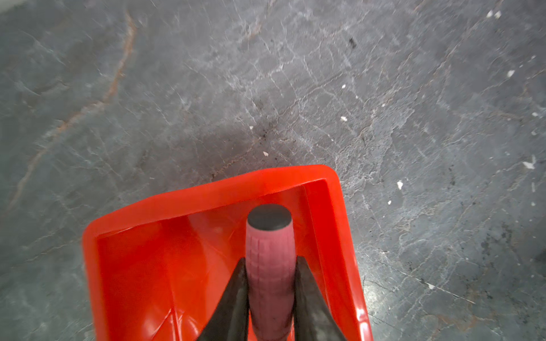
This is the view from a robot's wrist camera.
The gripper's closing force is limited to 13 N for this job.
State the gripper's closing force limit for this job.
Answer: The closing force limit is 13 N.
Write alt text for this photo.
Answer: A black gripper holds a reddish, dark-capped cylindrical object above a red bin on a dark, veined surface.
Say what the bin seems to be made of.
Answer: It seems to be made of glossy plastic.
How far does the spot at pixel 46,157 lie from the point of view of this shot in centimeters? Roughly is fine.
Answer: ~16 centimeters
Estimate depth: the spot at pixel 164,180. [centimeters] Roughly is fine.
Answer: ~16 centimeters
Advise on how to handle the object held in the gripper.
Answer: Keep a steady grip and lower it gently.
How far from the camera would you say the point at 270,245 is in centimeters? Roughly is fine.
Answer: ~7 centimeters
